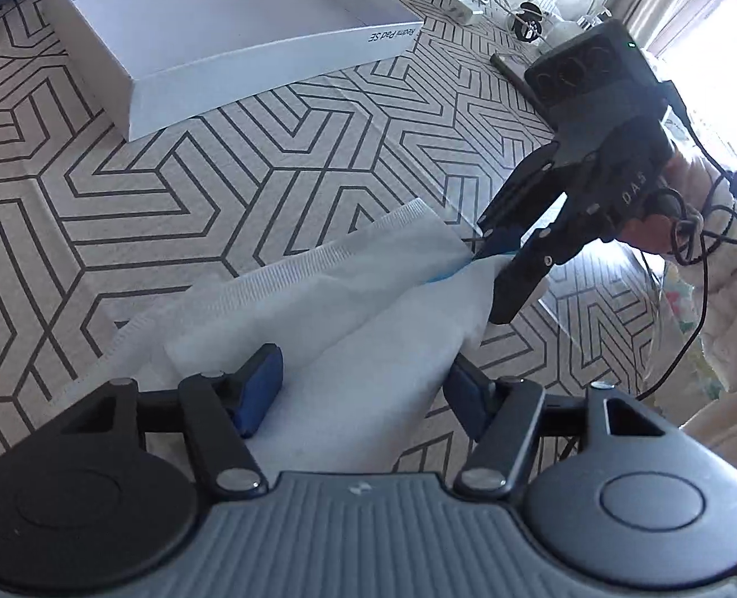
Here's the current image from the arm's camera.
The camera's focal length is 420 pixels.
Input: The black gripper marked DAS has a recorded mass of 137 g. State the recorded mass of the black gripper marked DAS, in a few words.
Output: 137 g
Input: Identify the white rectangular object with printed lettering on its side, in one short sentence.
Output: It is a Redmi Pad SE box.
Input: how far away is the spot at column 123, row 237 from the camera in this shot
Output: Roughly 16.0 cm from the viewpoint.
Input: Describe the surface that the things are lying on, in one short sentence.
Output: They are on a light surface covered with a dark geometric line pattern.
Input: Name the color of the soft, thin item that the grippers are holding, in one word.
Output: White
Input: please estimate depth for the zigzag-patterned tabletop at pixel column 186, row 184
Output: 18.5 cm, roughly.
